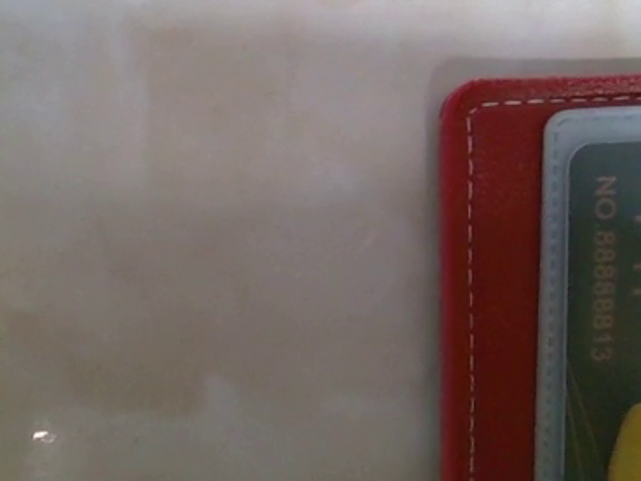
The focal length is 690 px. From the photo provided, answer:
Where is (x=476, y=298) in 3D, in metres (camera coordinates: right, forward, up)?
(0.021, 0.094, -0.008)

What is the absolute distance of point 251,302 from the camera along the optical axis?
9.6 cm

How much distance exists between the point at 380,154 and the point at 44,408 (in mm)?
58

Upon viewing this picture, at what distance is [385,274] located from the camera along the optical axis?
3.82 inches

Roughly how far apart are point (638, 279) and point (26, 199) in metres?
0.082

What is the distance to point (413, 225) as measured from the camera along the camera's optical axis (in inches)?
3.78

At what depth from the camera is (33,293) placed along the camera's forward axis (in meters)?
0.092

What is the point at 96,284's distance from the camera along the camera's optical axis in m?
0.092

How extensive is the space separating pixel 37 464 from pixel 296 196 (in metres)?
0.053

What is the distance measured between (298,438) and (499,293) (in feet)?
0.115

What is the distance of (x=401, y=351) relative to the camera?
0.100 m

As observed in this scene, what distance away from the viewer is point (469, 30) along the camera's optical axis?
0.091 metres

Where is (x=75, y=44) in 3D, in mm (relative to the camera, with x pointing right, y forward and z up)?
(-32, 85, 25)

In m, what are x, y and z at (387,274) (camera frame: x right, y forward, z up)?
(0.009, 0.097, -0.005)

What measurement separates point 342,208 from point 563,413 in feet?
0.135

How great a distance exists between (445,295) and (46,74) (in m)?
0.060

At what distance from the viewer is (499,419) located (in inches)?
3.86

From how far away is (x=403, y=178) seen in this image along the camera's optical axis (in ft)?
0.309
